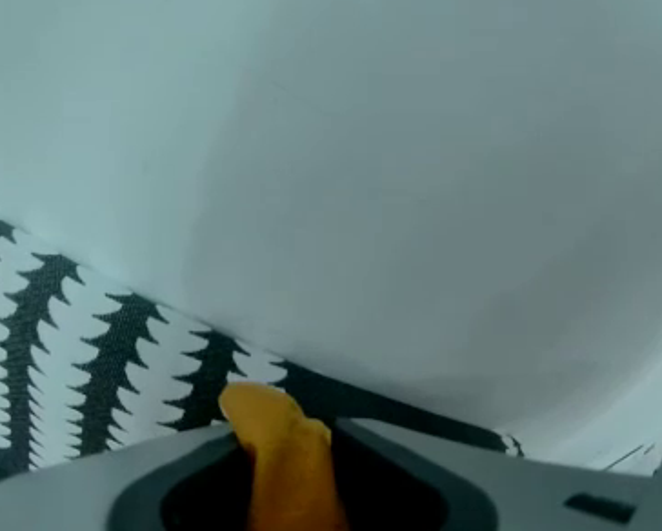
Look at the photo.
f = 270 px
Please tell me whether the point at (326,88) or the point at (502,166) is farther from the camera.

the point at (502,166)

is the point at (173,104) behind the point at (424,193) depth-wise

nope

What is the distance between the point at (393,191) and the point at (502,166), measured point to point (centimeters)? No need to be exact.

7 cm

How far away does the point at (140,435) sit from the point where this was shot (centimeters)? No need to be exact.

13 cm

The point at (481,80) is how far from the camera (centimeters)? No need to be exact.

12 cm

